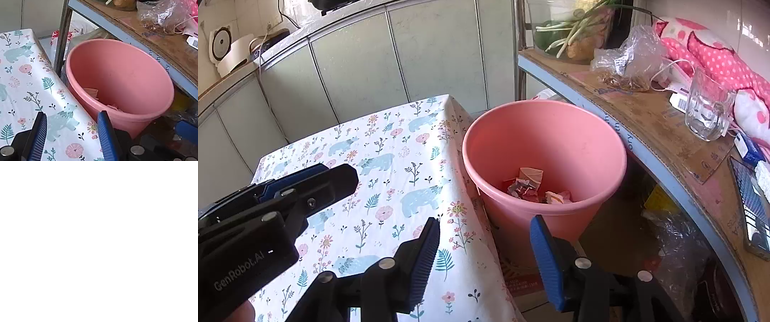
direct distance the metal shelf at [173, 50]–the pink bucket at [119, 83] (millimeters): 167
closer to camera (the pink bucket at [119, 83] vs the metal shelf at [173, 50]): metal shelf
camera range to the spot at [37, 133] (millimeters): 95
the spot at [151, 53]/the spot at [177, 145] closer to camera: spot at [151, 53]
